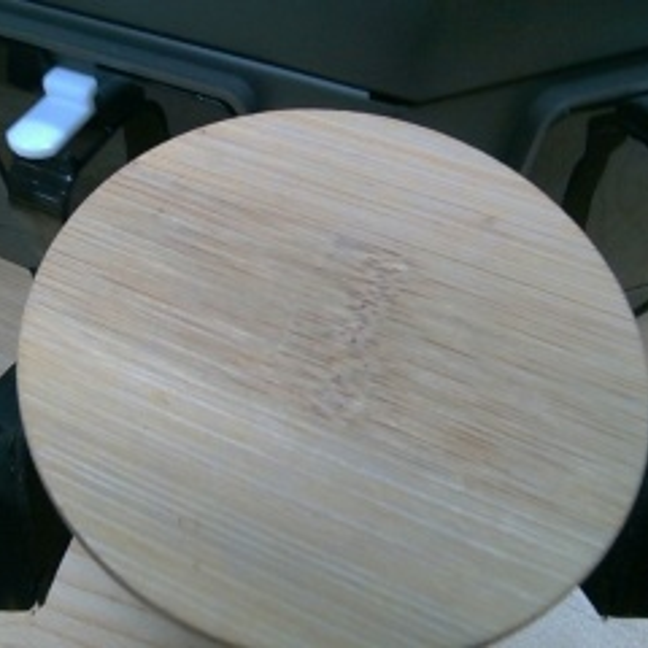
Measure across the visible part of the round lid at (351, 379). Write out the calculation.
Real size: about 7.2 cm
Edge pixels: (20, 379), (646, 379)
Size in the image = 646 - 20 = 626 px
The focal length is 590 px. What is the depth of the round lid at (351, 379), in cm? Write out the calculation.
Distance from the camera = focal length * real size / size in the image = 590 * 7.2 / 626 = 6.8 cm
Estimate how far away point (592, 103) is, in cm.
10.9
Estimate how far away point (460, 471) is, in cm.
6.3
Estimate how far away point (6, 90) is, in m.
0.142
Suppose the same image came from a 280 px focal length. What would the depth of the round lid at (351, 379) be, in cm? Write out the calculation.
Distance from the camera = focal length * real size / size in the image = 280 * 7.2 / 626 = 3.2 cm
